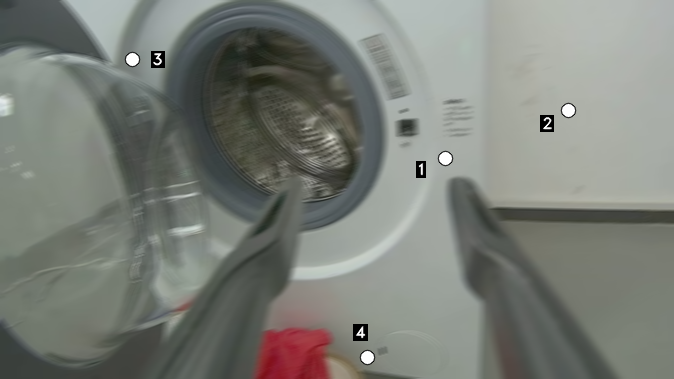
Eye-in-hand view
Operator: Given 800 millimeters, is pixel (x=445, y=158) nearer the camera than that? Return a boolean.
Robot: true
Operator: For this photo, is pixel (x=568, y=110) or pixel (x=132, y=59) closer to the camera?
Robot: Pixel (x=132, y=59).
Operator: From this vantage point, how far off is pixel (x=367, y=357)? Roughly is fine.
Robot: Around 650 millimeters.
